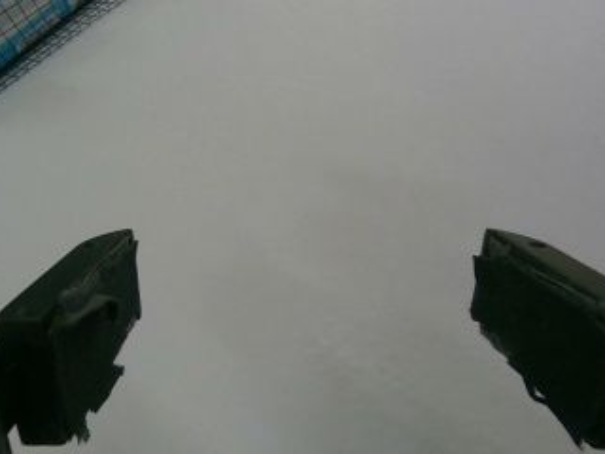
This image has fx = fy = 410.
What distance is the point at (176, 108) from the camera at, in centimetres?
Somewhere near 28.6 centimetres.

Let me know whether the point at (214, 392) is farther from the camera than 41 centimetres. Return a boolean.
false

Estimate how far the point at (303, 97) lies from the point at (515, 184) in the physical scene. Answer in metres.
Roughly 0.137 metres.

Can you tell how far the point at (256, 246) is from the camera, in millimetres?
207 millimetres, roughly.

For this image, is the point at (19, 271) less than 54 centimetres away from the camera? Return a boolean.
true

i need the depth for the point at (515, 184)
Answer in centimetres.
Somewhere near 20.6 centimetres.

